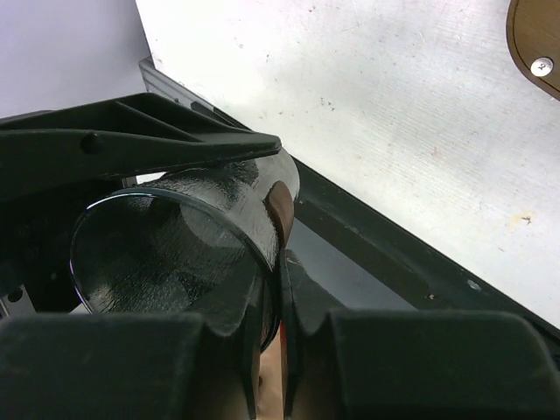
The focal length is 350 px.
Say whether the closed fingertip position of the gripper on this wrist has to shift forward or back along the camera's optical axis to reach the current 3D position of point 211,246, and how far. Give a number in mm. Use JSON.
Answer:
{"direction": "forward", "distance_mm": 29}

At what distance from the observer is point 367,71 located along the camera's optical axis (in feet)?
1.147

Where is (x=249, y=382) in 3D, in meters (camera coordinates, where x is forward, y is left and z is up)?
(0.066, 0.005, -0.033)

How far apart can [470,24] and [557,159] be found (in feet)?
0.415

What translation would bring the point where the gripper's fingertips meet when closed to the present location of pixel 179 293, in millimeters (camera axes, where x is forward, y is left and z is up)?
(13, 43, -21)

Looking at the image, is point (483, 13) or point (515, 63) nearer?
point (515, 63)

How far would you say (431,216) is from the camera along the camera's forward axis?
1.303 ft

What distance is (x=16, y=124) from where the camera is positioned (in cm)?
12.2

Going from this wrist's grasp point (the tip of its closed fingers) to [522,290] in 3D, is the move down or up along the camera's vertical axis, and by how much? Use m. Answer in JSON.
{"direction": "down", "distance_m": 0.069}

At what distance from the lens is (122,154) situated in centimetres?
13.3

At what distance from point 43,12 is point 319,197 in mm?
559

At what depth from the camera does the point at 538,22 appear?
210 millimetres

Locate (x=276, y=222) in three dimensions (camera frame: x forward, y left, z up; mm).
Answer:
(141, 0, -6)

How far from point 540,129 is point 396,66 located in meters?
0.130

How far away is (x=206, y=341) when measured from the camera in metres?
0.040

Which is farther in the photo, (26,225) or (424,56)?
(424,56)

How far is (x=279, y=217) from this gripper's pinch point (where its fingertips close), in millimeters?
17

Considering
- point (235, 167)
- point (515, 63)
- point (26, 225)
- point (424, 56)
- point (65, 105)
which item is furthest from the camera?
point (65, 105)

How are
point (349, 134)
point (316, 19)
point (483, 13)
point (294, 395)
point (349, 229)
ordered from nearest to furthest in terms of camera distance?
1. point (294, 395)
2. point (483, 13)
3. point (316, 19)
4. point (349, 134)
5. point (349, 229)

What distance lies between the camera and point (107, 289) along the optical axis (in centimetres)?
14.1

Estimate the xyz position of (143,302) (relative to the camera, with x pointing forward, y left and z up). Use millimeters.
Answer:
(150, 59, -41)

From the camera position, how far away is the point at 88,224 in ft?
0.412

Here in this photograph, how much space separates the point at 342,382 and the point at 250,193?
0.358 feet

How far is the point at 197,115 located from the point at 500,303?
40.1 cm

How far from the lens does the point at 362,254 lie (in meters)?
0.538

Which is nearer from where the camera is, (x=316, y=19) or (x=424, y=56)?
(x=424, y=56)

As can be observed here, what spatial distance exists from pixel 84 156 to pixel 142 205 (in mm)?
29
